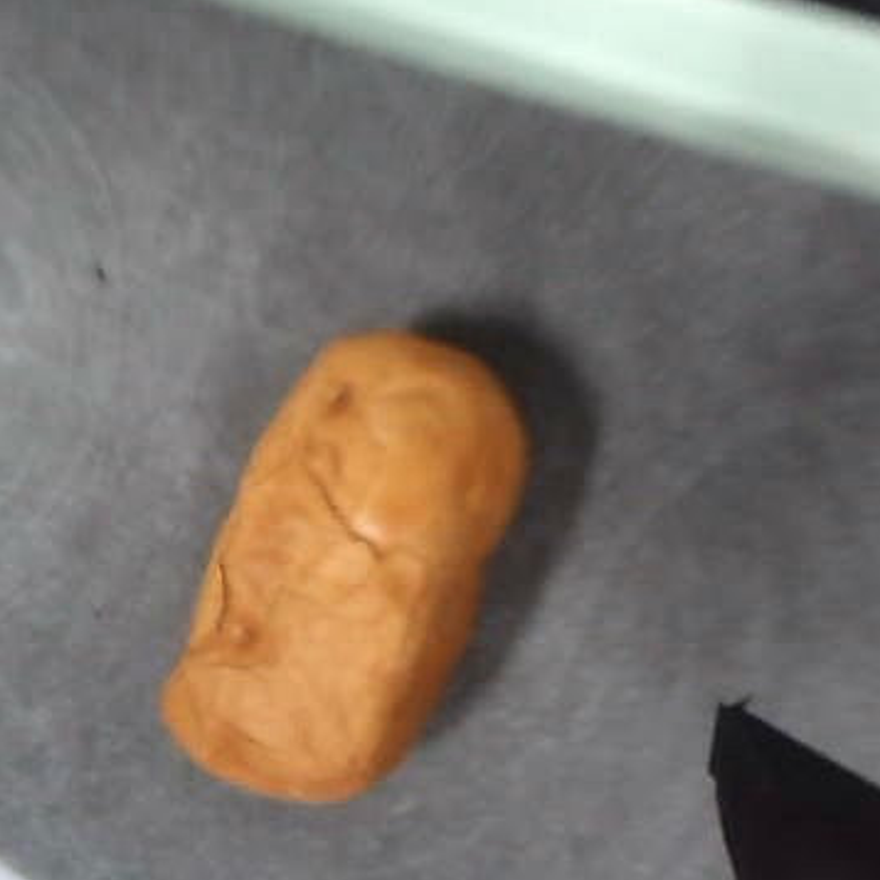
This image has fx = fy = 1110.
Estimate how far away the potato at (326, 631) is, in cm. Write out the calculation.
Real span ≈ 9.0 cm
Endpoints: (266, 794), (435, 341)
Span in pixels = sqrt((435 - 266)^2 + (794 - 341)^2) = 483 px
Depth = focal length * real span / span in pixels = 1110 * 9.0 / 483 = 20.7 cm
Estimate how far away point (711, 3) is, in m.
0.165
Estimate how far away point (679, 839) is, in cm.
21.5
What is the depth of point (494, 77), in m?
0.196
